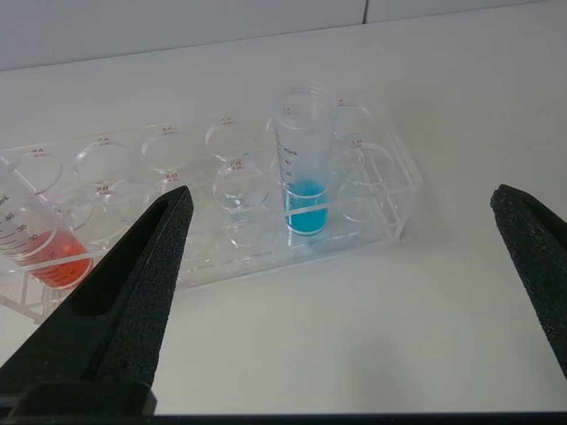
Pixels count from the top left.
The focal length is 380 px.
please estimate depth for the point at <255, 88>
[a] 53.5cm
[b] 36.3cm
b
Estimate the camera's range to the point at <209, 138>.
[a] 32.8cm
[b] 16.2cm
a
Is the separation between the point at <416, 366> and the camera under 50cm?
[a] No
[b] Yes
b
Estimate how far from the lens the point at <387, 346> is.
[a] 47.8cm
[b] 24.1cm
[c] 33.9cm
b
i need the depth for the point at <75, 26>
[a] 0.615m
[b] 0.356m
b
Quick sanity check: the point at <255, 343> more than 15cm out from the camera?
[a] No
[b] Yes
b
